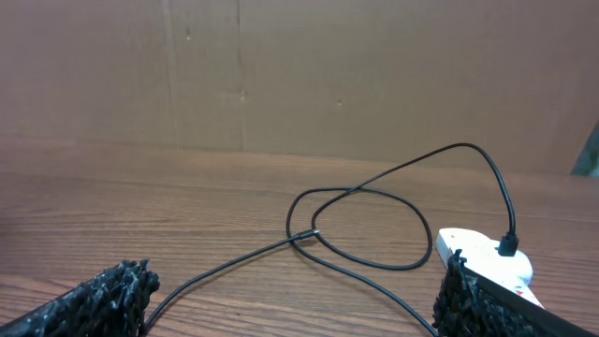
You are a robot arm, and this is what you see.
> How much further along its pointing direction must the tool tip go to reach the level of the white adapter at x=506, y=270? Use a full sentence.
The approach depth from the fingertips to the white adapter at x=506, y=270 is about 5.7 inches.
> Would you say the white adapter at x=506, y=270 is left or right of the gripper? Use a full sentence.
The white adapter at x=506, y=270 is positioned to the gripper's right.
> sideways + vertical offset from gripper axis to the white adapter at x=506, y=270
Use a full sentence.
In the end effector's frame, pointing the fingers straight at the white adapter at x=506, y=270 calls for a shift of 7.6 inches to the right and 5.2 inches down.
